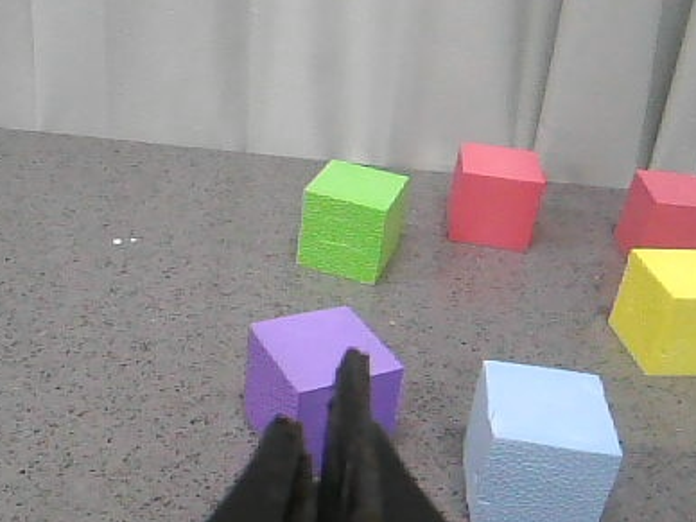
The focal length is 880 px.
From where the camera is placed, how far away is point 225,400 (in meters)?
0.493

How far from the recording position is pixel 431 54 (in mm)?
763

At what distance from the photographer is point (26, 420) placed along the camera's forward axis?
1.515ft

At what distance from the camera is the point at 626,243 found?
2.305ft

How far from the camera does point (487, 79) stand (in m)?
0.774

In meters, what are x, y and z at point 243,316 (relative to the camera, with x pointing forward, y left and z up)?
(0.569, 0.068, -0.036)

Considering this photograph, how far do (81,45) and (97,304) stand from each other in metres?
0.288

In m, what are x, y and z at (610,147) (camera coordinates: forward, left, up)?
(0.801, -0.236, 0.101)

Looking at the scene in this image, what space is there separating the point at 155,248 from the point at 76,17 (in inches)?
9.37

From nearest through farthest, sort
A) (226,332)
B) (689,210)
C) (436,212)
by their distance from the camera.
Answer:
(226,332)
(689,210)
(436,212)

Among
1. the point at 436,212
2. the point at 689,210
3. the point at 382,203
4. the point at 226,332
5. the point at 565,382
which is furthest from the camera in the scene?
the point at 436,212

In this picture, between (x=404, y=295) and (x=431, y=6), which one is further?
(x=431, y=6)

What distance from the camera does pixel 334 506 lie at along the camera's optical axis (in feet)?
0.334

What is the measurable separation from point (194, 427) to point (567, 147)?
1.548 ft

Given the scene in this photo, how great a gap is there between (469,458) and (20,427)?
0.235 m

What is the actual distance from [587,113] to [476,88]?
10.0cm

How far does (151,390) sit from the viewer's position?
0.495 metres

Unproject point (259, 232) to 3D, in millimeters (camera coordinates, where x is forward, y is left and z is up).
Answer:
(669, 68, 22)

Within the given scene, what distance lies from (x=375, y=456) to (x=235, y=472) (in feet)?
1.191

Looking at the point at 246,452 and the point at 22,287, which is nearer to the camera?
the point at 246,452

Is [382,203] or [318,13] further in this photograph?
[318,13]

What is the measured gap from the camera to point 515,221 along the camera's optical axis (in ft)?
2.224

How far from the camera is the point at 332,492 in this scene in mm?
106
